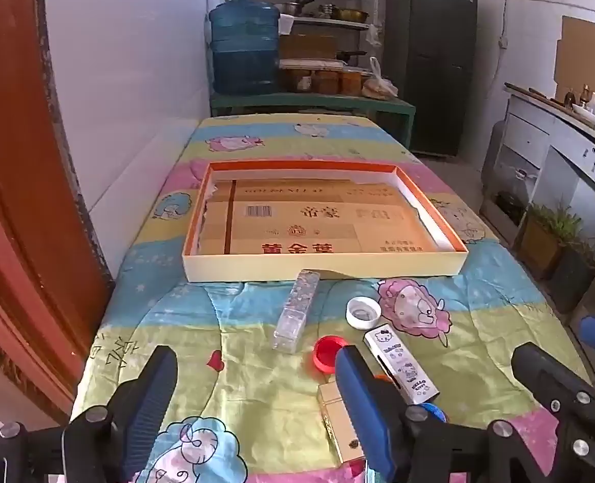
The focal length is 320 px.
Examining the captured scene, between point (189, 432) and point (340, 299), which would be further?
point (340, 299)

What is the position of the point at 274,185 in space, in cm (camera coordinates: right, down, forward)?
(-3.4, -8.3, 46.2)

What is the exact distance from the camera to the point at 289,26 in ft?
4.179

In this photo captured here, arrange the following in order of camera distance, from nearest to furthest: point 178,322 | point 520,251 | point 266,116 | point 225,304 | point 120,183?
point 178,322, point 225,304, point 120,183, point 266,116, point 520,251

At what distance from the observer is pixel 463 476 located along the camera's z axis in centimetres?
15.3

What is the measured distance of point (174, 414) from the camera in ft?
0.603

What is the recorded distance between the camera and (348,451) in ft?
0.576

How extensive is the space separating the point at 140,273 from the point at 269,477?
0.773ft

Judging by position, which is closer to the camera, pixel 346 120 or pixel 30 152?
pixel 30 152

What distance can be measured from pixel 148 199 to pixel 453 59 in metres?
2.310

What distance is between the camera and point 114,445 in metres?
0.052

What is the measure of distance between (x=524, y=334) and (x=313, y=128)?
65.6 cm

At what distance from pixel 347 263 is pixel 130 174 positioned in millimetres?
282

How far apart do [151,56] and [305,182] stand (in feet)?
1.075

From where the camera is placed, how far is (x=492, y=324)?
27.4 centimetres

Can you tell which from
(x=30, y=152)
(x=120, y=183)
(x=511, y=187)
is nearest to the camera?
(x=30, y=152)

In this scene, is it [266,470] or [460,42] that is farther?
[460,42]

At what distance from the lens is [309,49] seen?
112.2cm

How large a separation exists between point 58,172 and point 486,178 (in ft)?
6.779

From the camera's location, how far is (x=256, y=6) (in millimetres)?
902

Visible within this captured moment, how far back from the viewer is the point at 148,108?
40.5 centimetres

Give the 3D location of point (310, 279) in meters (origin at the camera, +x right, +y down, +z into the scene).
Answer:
(0.012, 0.034, 0.286)

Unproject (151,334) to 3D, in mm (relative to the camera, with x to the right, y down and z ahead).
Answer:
(-123, 79, 238)
